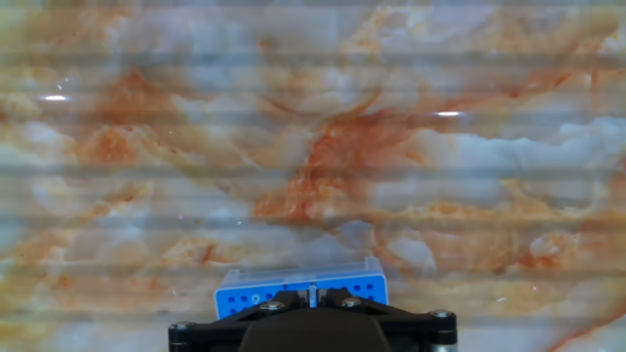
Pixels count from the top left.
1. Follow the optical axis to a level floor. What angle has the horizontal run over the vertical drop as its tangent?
13 degrees
